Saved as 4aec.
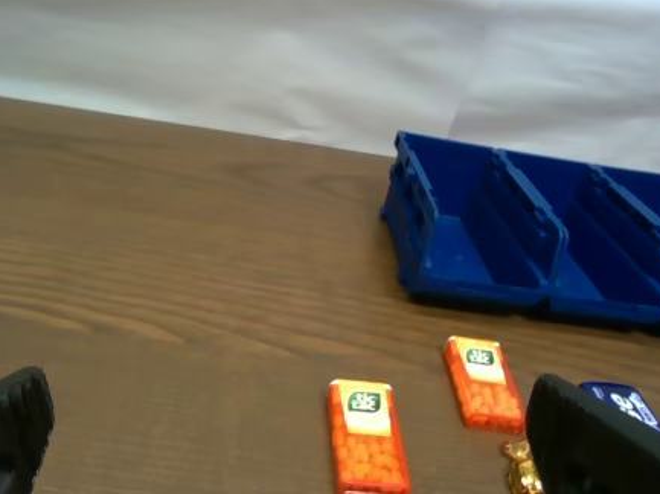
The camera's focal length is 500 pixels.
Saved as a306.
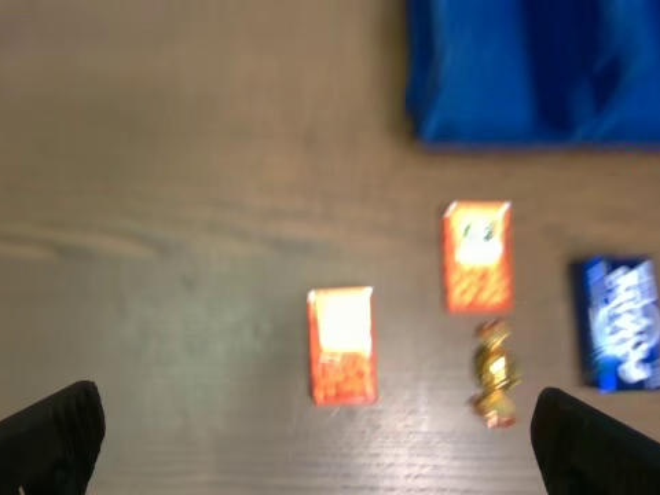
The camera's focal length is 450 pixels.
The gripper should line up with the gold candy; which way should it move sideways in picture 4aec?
right
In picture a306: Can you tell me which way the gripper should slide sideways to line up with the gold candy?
right
